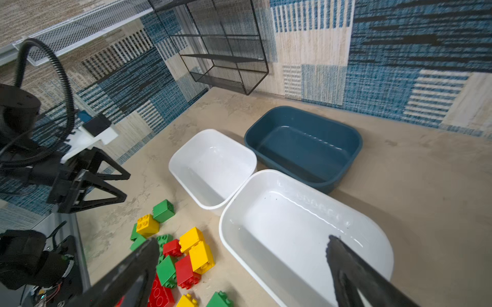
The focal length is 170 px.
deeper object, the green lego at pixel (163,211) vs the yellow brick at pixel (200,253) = the green lego
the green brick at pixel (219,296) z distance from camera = 28.1 cm
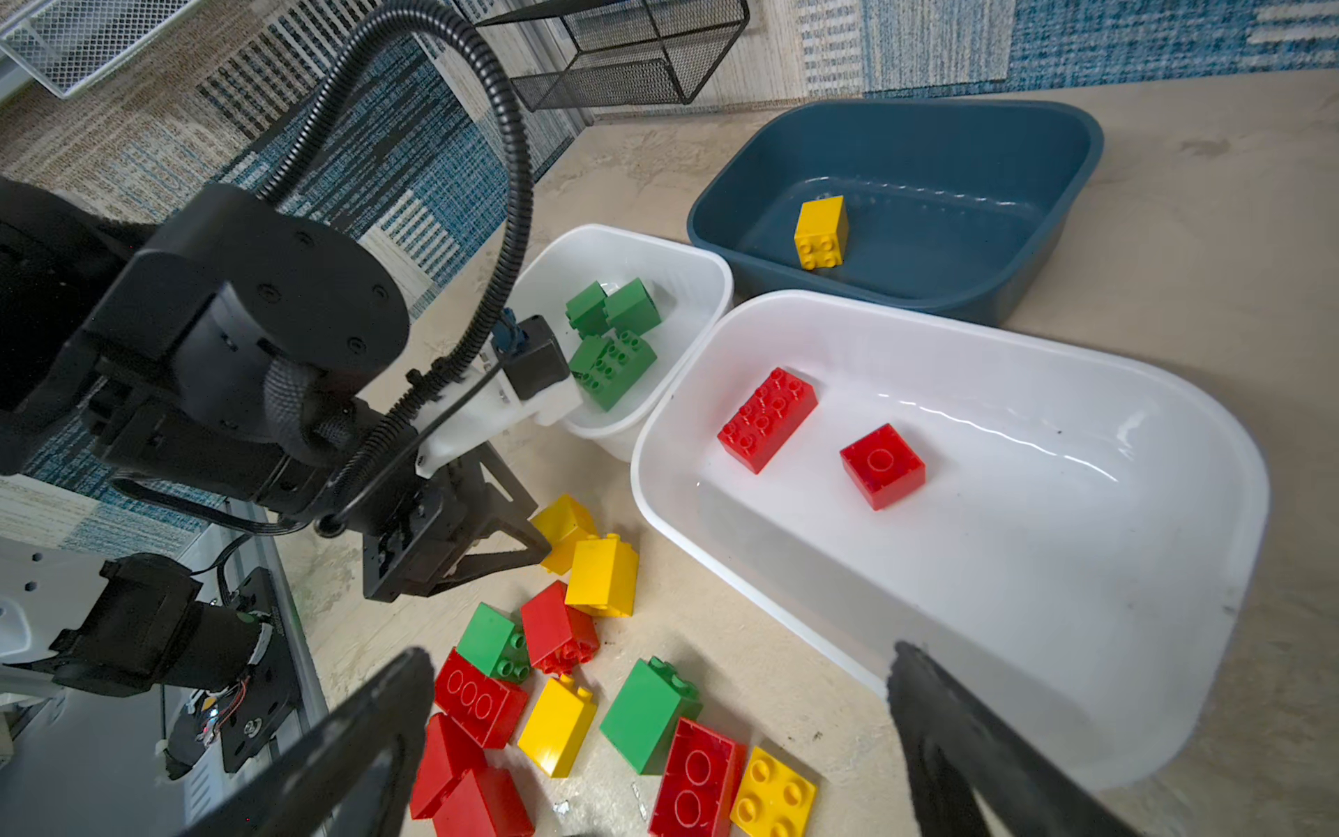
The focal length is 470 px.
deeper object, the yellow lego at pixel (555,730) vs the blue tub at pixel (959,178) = the blue tub
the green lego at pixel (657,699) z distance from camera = 24.5 cm
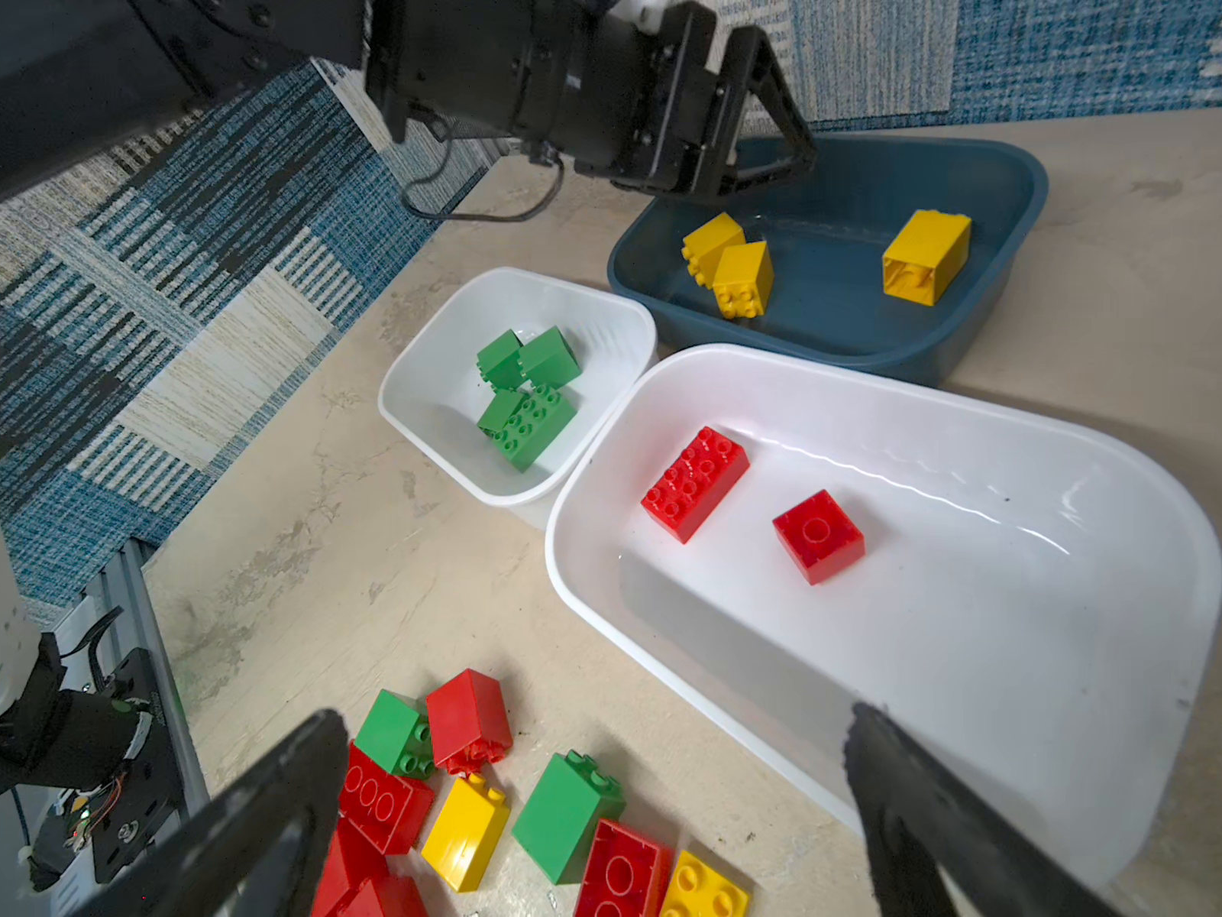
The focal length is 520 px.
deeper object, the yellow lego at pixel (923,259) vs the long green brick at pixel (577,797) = the yellow lego
